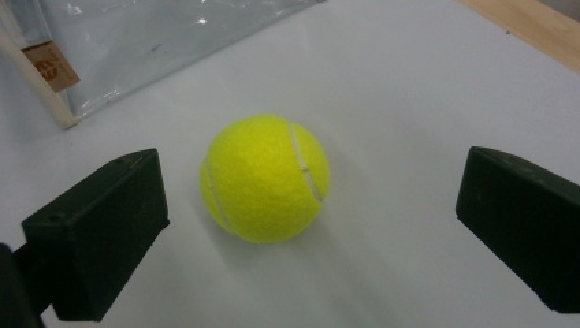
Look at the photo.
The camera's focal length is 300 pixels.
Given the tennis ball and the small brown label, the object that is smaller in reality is the small brown label.
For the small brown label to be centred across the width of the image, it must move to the right.
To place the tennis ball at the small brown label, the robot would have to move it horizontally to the left in the image.
